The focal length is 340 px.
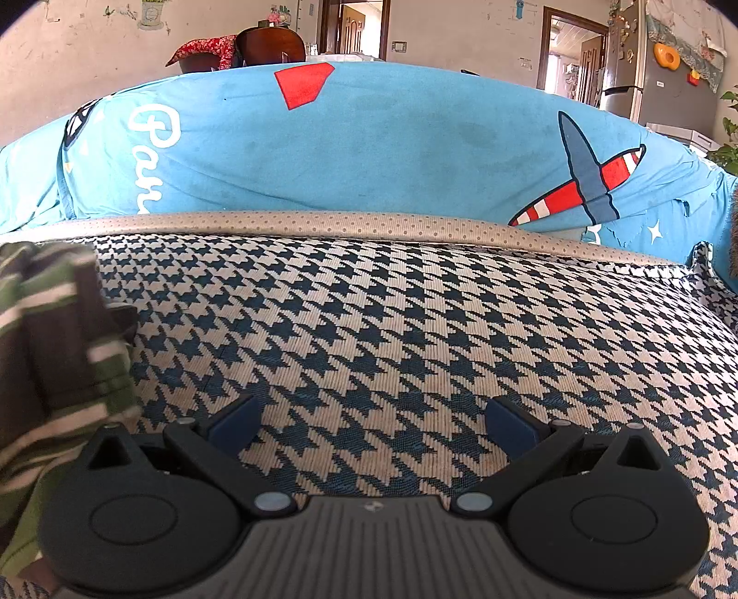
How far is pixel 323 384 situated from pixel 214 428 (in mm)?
73

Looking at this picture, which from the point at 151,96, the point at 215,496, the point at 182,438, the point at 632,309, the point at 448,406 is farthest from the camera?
the point at 151,96

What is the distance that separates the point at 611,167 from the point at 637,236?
0.283 feet

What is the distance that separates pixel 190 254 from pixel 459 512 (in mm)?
278

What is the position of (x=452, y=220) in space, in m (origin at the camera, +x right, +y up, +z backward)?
(0.075, 0.093, -0.306)

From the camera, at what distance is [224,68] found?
1074 millimetres

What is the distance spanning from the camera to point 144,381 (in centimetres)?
15.4

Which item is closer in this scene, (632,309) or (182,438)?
(182,438)

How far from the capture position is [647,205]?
288 mm

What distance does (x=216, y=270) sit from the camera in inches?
9.32

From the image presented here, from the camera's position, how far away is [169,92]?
270 mm

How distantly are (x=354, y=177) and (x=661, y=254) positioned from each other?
14.94 inches

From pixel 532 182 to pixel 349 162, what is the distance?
181 mm

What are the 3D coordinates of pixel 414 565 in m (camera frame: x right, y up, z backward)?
(0.006, -0.037, -0.042)

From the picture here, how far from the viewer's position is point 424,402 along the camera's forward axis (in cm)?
15.6

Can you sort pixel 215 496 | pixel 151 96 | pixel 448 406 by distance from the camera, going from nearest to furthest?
1. pixel 215 496
2. pixel 448 406
3. pixel 151 96

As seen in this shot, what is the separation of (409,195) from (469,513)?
0.295 metres

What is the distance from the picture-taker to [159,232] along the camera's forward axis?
0.294 m

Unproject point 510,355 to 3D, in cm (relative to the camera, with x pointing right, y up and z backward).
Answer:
(7.7, -2.0, -18.1)

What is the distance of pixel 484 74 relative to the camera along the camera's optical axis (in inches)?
112.61

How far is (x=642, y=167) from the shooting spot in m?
0.273

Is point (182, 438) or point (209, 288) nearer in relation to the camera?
point (182, 438)

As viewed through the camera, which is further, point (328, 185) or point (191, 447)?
point (328, 185)
